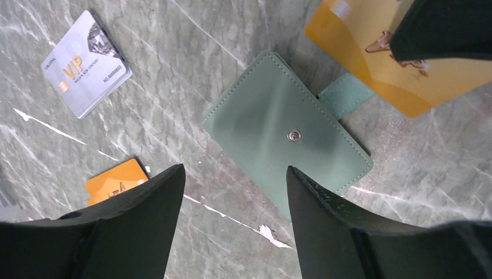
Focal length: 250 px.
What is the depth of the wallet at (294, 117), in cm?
16.8
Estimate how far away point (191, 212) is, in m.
0.246
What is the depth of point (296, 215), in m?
0.119
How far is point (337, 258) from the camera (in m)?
0.068
